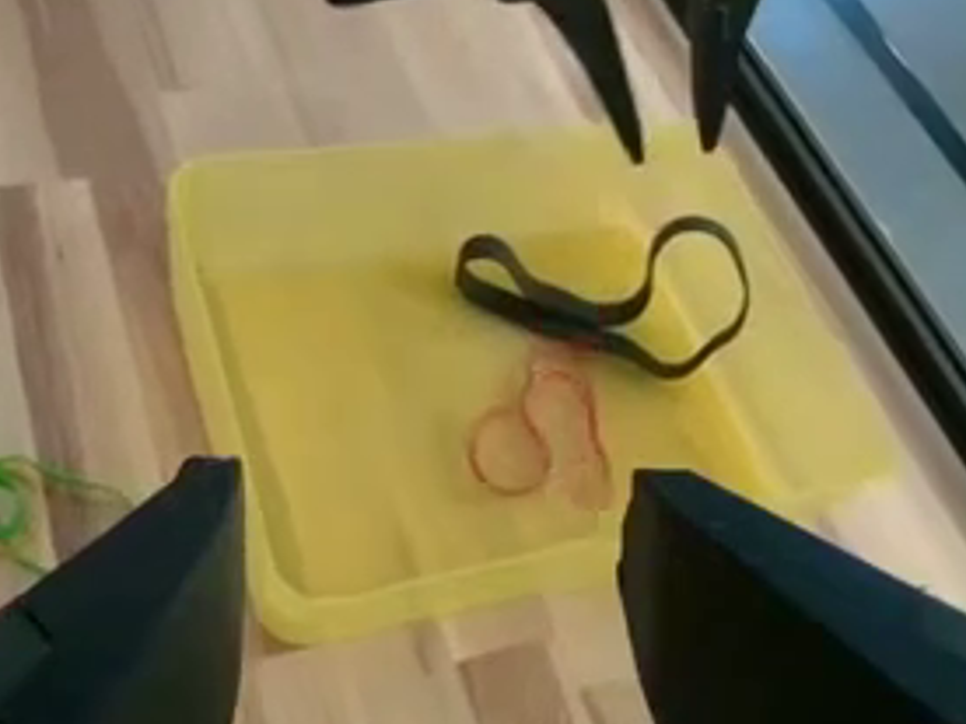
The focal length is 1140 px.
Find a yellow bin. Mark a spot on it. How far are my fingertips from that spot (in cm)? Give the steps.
Where the fingertips would meet: at (450, 498), depth ≈ 10.9 cm
Yellow bin: at (355, 368), depth ≈ 48.1 cm
Ahead = object depth - fingertip depth = 48.1 - 10.9 = 37.2 cm
Right of the fingertips ≈ -0.4 cm
Down from the fingertips ≈ 0.8 cm
Distance = √(ahead² + right² + down²) = √(37.2² + (-0.4)² + 0.8²) = 37.2 cm
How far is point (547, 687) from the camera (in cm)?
41.8
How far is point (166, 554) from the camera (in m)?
0.083
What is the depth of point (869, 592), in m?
0.075
